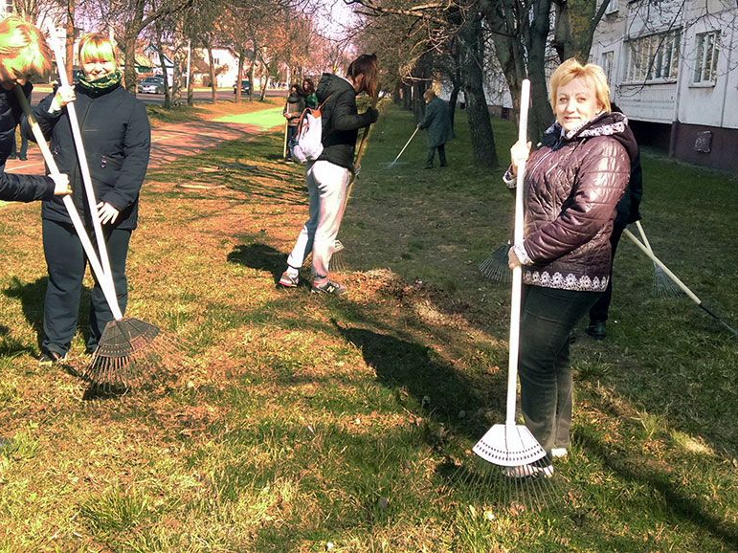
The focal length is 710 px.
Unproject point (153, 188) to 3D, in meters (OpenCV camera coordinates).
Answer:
(-3.72, -1.51, 12.15)

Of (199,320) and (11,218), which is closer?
(199,320)

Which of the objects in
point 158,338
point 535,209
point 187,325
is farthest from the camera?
point 187,325

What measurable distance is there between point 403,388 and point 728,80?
16.2 metres

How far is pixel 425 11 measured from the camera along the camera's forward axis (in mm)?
11344

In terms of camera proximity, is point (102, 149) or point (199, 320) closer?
point (102, 149)

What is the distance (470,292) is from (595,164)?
3.97 m

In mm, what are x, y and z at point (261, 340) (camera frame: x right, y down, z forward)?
(-777, 461, 5111)

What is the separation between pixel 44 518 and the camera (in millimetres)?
2970

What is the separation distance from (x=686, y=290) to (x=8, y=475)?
16.8 ft

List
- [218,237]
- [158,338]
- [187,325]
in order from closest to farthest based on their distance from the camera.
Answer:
[158,338]
[187,325]
[218,237]

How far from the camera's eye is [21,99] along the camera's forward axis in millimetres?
3458

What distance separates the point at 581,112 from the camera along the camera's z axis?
9.92 feet

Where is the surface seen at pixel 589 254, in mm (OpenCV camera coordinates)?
(943, -92, 3034)

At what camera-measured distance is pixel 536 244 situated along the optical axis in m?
2.97

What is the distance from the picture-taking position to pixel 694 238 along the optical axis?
9.38 metres

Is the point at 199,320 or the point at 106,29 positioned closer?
the point at 199,320

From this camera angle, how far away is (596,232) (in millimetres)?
2956

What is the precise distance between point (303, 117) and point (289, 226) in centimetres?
393

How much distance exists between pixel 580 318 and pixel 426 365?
1.81 m

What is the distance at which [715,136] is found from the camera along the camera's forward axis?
703 inches

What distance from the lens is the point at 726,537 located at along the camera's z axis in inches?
120

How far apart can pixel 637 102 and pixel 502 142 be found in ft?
15.3
